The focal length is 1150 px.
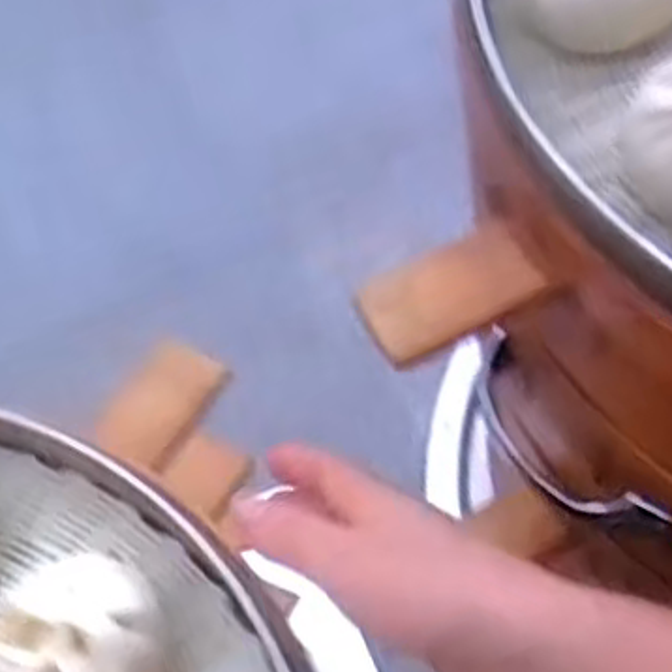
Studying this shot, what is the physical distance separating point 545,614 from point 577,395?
0.141 metres

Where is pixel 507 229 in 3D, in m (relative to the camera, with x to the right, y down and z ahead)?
(0.067, -0.041, 0.441)

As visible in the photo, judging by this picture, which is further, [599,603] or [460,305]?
[460,305]

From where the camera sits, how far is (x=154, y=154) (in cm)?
191.6

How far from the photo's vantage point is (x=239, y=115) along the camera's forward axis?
6.165ft

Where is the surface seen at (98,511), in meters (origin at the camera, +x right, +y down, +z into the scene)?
(-0.102, 0.076, 0.509)

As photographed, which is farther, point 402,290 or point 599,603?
point 402,290

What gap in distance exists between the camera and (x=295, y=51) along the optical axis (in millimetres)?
1872

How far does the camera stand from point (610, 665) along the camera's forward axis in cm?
34.1

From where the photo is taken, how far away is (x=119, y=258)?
189.8 cm

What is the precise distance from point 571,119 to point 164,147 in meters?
1.535

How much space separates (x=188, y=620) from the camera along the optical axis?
18.61 inches

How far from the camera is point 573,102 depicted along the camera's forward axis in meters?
0.450

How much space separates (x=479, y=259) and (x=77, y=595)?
0.196 meters

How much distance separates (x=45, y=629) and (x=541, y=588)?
0.621ft

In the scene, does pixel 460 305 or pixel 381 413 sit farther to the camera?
pixel 381 413

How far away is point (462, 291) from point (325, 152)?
1.373 m

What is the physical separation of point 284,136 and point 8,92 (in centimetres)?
54.6

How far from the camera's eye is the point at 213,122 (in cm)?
189.4

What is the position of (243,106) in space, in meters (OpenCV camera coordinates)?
(-0.148, -0.373, 1.887)

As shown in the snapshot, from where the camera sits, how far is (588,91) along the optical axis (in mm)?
452

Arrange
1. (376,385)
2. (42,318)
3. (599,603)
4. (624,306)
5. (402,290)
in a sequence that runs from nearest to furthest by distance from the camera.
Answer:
(599,603) → (624,306) → (402,290) → (376,385) → (42,318)

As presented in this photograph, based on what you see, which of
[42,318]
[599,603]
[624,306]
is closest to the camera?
[599,603]
